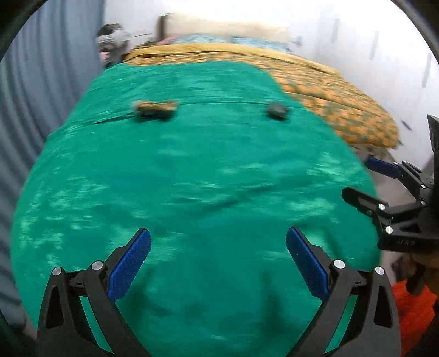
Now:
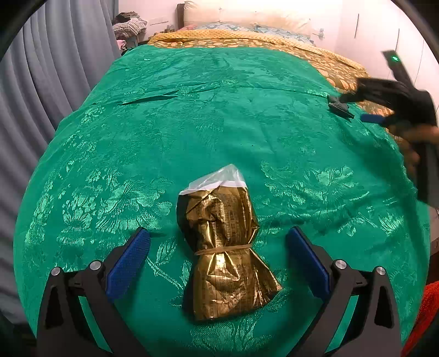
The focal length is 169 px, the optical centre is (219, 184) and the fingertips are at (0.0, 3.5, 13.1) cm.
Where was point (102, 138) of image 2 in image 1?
[79, 151]
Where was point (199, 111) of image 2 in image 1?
[154, 128]
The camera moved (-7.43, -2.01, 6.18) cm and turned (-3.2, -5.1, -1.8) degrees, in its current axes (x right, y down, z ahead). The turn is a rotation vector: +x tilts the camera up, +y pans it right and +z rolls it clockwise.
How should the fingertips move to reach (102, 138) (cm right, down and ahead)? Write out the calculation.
Same point in image 1: (79, 151)
Lens distortion: too large to triangulate
Depth by eye ~ 17.3 cm
Right of the camera ~ -15.0 cm
Down from the camera ~ -5.8 cm
From the fingertips = (right, down, depth) - fingertips = (-15.0, -5.8, 17.3) - (0.0, 3.5, 13.1) = (-15.0, -9.3, 4.2) cm
Between the fingers? no
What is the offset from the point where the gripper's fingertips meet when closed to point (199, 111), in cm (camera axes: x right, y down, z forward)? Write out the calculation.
Same point in image 1: (154, 128)
Lens distortion: too large to triangulate
Depth by eye ~ 19.9 cm
Right of the camera ~ -2.5 cm
Down from the camera ~ -9.2 cm
From the fingertips = (right, down, depth) - fingertips = (-2.5, -9.2, 19.9) - (0.0, 3.5, 13.1) = (-2.5, -12.7, 6.8) cm
Between the fingers? no
